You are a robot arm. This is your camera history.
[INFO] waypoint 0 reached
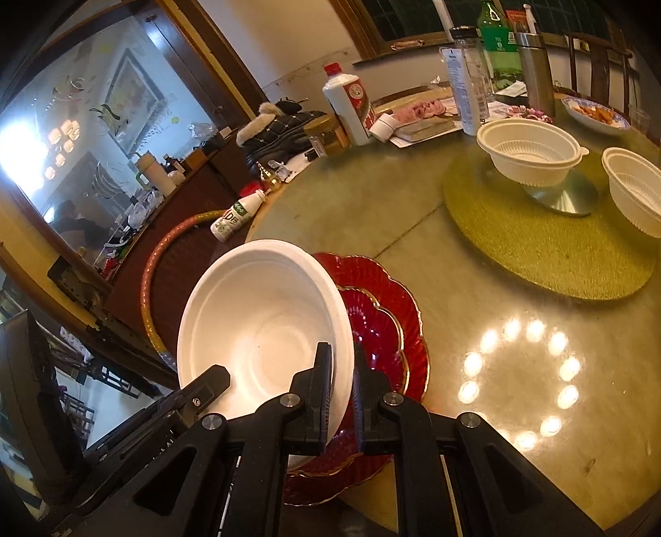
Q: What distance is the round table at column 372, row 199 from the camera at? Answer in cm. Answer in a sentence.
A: It's about 37.4 centimetres away.
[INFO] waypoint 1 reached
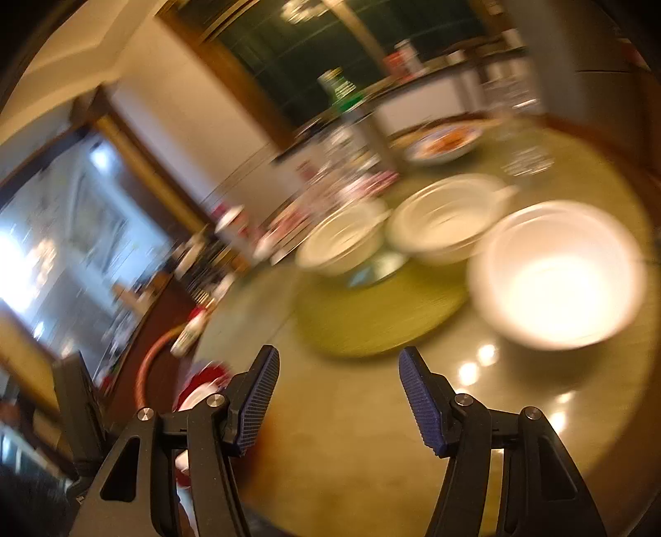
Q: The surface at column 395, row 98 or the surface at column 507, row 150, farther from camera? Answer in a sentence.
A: That would be the surface at column 395, row 98.
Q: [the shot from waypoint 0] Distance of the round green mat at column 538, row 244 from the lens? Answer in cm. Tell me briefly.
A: Looks like 19.4 centimetres.
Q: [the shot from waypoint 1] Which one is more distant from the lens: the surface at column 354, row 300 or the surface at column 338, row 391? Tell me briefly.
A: The surface at column 354, row 300, I'd say.
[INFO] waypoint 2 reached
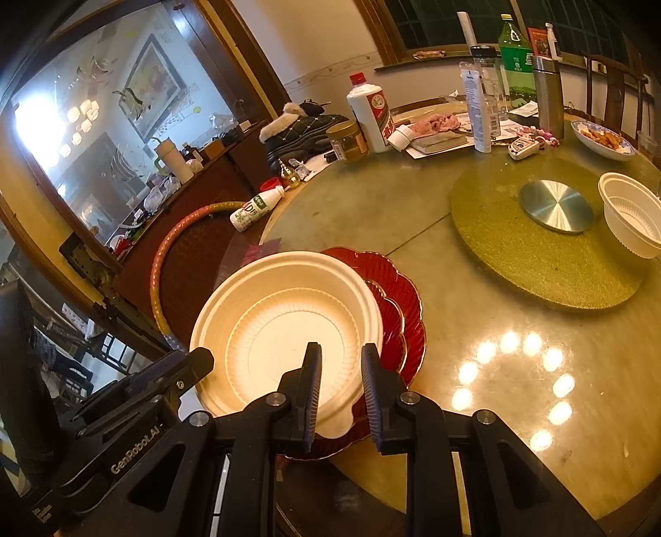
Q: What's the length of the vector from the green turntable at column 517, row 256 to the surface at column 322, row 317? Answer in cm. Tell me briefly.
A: Close to 22.4 centimetres.
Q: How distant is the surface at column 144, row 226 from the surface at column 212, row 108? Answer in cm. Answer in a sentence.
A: My estimate is 85.7 centimetres.
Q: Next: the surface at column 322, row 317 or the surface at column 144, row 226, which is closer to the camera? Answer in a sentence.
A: It looks like the surface at column 322, row 317 is nearer.
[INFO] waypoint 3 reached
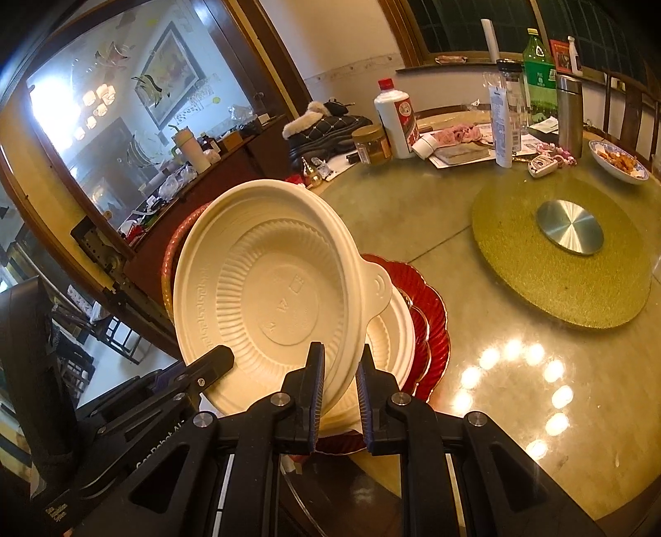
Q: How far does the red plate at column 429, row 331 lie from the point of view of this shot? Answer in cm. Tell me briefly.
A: About 20.6 centimetres from the camera.
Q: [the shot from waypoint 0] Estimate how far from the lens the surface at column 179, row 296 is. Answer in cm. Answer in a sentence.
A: It's roughly 99.2 centimetres from the lens.
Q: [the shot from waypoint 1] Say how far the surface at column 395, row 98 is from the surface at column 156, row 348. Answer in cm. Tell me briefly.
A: Around 199.4 centimetres, point to point.
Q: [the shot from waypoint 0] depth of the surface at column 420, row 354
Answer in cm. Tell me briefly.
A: About 14.1 centimetres from the camera.
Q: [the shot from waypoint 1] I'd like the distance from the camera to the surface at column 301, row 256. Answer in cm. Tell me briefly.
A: Roughly 40.9 centimetres.
